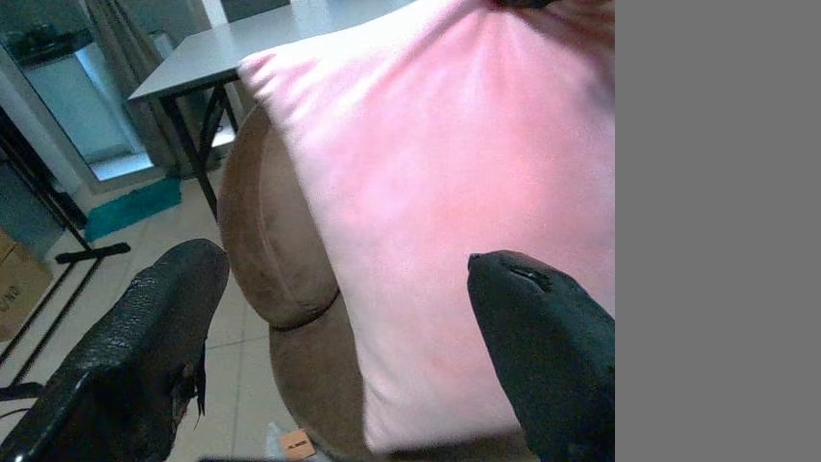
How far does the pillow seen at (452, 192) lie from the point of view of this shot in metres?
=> around 0.274 meters
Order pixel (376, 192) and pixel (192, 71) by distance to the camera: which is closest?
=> pixel (376, 192)
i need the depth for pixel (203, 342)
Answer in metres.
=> around 0.083 meters
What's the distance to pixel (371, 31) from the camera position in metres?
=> around 0.272 meters
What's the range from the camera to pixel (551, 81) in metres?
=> around 0.251 meters
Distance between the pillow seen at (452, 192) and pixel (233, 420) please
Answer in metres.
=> around 0.953 meters
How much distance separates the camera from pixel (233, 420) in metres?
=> around 1.014 meters
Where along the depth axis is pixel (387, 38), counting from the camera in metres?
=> around 0.265 meters
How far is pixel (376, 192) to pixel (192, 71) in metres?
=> around 0.780 meters
